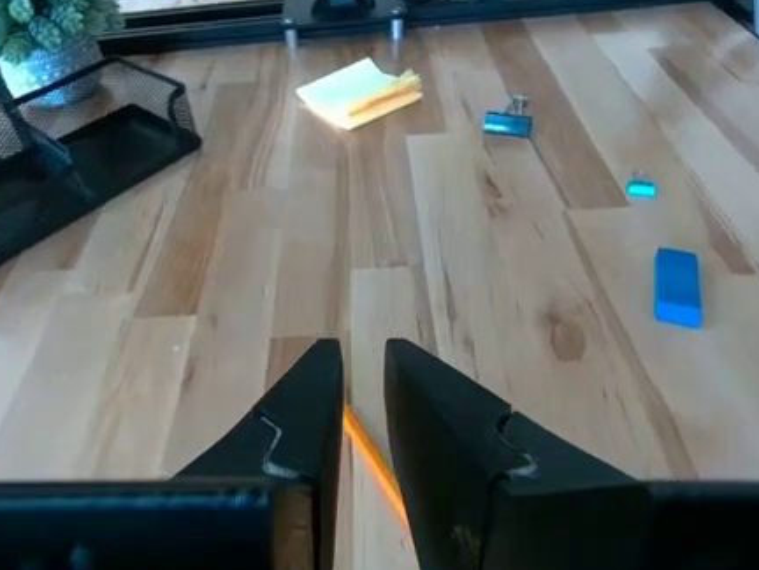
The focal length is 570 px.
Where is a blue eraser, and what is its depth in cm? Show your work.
Position in the image: (677, 263)
Opposite edges: (656, 288), (700, 288)
Size in the image = 700 - 656 = 44 px
True size ~ 2.2 cm
Depth = focal length * true size / size in the image = 570 * 2.2 / 44 = 28.5 cm
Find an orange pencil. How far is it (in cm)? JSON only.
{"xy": [357, 433], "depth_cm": 26.6}
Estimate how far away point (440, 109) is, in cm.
46.7
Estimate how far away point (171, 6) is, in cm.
68.9
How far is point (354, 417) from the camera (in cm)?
27.2
